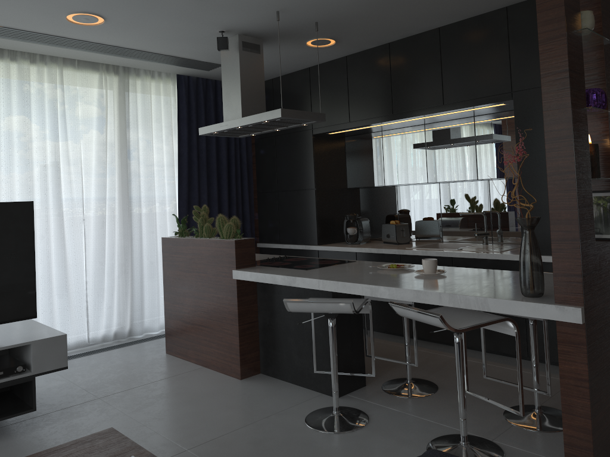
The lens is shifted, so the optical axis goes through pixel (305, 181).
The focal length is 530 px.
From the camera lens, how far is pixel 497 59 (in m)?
3.85

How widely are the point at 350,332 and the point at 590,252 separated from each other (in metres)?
1.63

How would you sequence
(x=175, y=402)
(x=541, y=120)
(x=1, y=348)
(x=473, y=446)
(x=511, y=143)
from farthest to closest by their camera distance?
1. (x=511, y=143)
2. (x=541, y=120)
3. (x=175, y=402)
4. (x=1, y=348)
5. (x=473, y=446)

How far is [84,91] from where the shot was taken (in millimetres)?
4763

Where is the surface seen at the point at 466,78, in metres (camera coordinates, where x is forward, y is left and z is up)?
(4.04, -1.24, 0.79)

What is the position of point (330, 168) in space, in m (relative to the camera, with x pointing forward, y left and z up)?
(5.41, -0.27, 0.14)

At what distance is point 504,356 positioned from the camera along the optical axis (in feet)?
12.7

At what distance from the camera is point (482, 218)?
467 centimetres

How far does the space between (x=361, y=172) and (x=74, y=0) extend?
3.10 m

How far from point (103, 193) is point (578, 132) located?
397 cm

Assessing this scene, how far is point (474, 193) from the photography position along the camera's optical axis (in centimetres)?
472

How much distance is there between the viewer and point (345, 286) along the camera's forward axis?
287cm

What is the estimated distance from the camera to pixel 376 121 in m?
4.67

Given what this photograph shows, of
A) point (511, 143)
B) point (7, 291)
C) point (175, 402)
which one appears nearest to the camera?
point (7, 291)

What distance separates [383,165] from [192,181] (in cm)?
195

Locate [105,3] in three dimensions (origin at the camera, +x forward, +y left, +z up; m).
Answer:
(3.41, 1.29, 1.15)

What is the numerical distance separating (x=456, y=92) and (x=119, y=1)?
2.52 m

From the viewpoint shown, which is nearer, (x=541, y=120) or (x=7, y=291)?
(x=7, y=291)

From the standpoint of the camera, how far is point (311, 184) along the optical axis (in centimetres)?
528

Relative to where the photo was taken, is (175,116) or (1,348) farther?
(175,116)

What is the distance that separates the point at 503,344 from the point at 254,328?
181 centimetres

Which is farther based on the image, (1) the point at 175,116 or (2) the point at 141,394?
(1) the point at 175,116

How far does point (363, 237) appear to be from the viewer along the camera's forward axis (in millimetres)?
5143
